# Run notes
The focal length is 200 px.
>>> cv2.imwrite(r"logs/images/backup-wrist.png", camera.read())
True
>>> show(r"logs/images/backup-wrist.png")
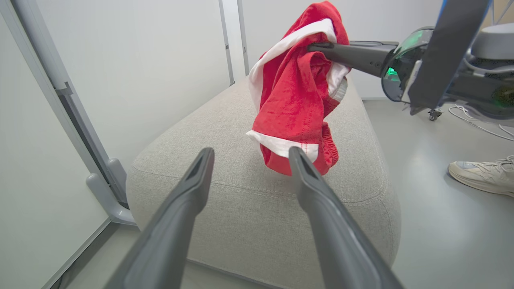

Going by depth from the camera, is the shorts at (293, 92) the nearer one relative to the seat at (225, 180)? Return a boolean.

true

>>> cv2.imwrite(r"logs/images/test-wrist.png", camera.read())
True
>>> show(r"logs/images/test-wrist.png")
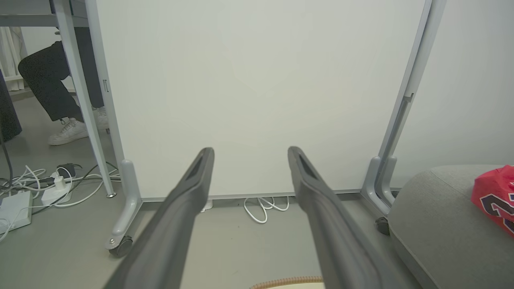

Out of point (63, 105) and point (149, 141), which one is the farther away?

point (63, 105)

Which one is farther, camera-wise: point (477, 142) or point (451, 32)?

point (477, 142)

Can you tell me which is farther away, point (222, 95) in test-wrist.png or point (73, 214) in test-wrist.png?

point (73, 214) in test-wrist.png

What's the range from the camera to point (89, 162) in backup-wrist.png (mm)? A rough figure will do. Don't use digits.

five hundred sixty-seven millimetres

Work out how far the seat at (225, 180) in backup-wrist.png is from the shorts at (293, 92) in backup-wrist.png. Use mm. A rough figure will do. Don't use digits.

two hundred three millimetres

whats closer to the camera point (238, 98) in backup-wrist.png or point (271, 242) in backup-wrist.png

point (271, 242) in backup-wrist.png

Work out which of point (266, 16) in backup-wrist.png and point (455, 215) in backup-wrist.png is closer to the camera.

point (455, 215) in backup-wrist.png

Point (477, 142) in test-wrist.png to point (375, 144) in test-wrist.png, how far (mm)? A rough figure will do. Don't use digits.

five hundred thirty-four millimetres

